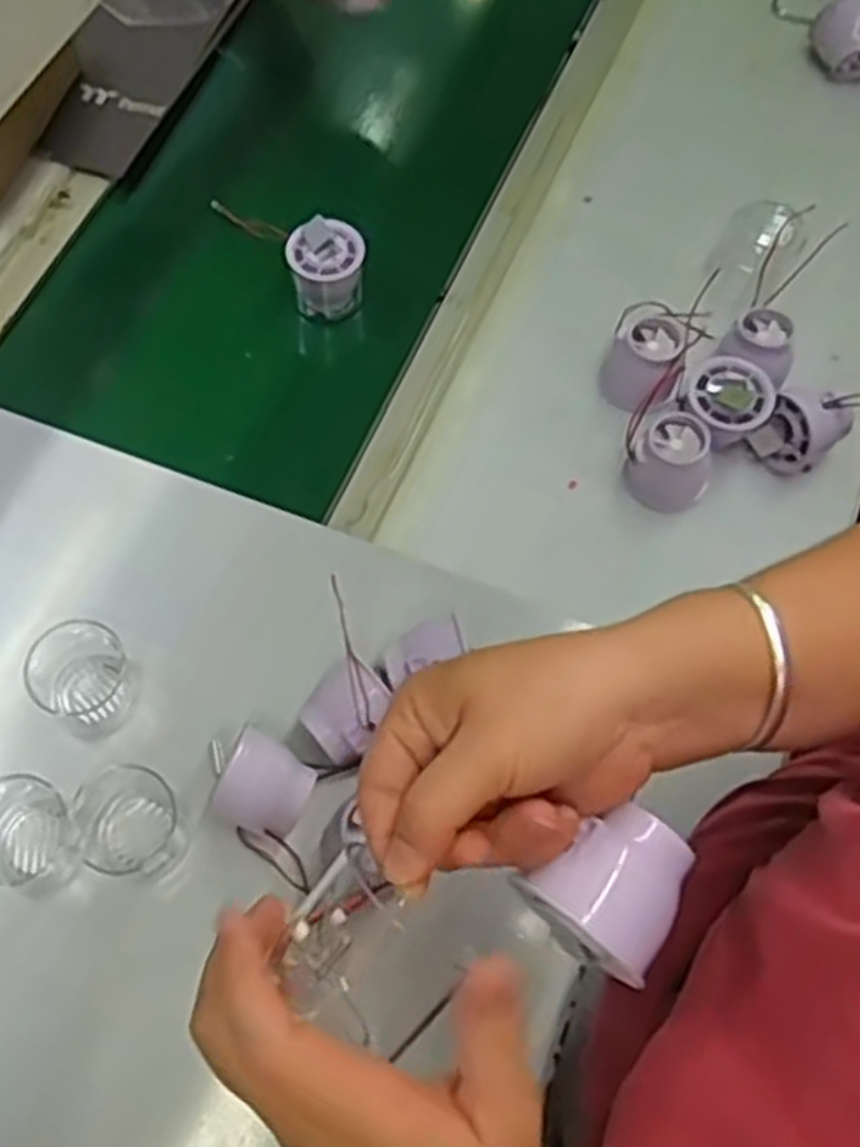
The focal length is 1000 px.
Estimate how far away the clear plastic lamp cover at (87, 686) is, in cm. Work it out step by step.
Edge pixels: (81, 618), (81, 737)
True size ≈ 7.3 cm
Apparent size = 737 − 618 = 119 px
Distance from the camera = focal length × true size / apparent size = 1000 × 7.3 / 119 = 61.3 cm
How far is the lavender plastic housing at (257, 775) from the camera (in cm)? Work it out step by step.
Edge pixels: (278, 739), (231, 826)
True size ≈ 5.7 cm
Apparent size = √((278 − 231)² + (826 − 739)²) = 99 px
Distance from the camera = focal length × true size / apparent size = 1000 × 5.7 / 99 = 57.6 cm
